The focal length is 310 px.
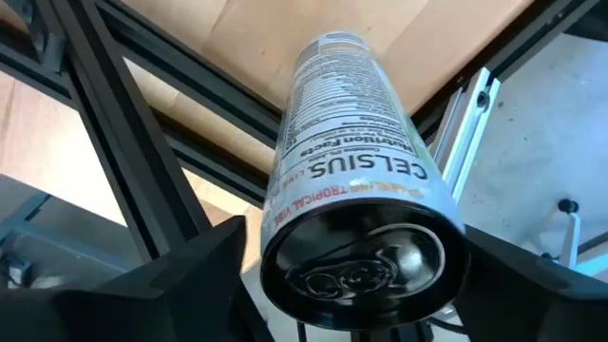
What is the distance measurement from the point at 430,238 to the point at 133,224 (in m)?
0.11

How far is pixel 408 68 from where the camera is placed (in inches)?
8.21

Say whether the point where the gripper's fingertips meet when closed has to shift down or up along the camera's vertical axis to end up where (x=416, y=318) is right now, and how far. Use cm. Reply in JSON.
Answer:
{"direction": "down", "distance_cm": 2.1}

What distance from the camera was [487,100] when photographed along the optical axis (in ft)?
0.68

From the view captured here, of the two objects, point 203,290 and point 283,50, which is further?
point 283,50

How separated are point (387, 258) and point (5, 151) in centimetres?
33.0

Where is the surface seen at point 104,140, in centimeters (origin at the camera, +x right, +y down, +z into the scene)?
(-8.6, -1.5, 12.9)

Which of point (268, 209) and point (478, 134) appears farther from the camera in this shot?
point (478, 134)

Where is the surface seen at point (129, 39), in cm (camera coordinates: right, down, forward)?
(-10.6, -8.1, 18.3)

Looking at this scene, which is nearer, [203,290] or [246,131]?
[203,290]

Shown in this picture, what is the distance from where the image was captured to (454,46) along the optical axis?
198 millimetres

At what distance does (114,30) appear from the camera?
178mm

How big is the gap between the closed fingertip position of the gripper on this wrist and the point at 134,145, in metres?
0.08

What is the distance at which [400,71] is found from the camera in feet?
0.69

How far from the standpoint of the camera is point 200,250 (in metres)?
0.08

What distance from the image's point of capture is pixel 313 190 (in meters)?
0.08

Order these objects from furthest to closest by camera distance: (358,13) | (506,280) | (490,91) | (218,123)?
(218,123), (490,91), (358,13), (506,280)

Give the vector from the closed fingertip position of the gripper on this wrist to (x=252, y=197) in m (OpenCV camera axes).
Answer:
(-0.058, 0.001, 0.158)

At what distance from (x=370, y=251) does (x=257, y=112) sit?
0.16 m

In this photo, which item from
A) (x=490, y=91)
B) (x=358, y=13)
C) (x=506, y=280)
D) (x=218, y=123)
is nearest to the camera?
(x=506, y=280)

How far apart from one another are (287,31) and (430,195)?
15.8cm

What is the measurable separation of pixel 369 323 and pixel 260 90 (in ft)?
0.57

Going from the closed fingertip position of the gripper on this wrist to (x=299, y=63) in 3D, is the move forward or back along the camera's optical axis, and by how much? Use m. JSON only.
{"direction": "forward", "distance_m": 0.057}

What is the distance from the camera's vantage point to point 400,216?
0.07m

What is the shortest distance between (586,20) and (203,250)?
0.850 feet

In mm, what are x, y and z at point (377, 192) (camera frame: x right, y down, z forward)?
(17, 4, 72)

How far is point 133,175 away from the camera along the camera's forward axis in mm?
114
